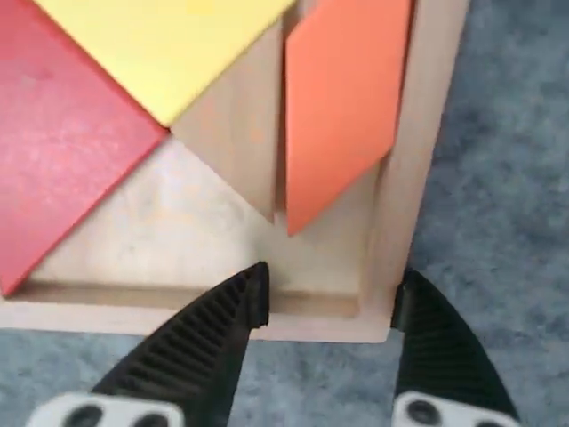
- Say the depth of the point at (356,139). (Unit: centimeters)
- 9.1 cm, roughly.
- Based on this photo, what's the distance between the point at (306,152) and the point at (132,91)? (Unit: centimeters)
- It comes to 4.0 cm.
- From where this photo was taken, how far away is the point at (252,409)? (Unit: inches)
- About 5.6 in from the camera.
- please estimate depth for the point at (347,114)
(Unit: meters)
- That's 0.089 m.
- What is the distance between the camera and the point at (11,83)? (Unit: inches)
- Estimated at 3.4 in.
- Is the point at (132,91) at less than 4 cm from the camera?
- no
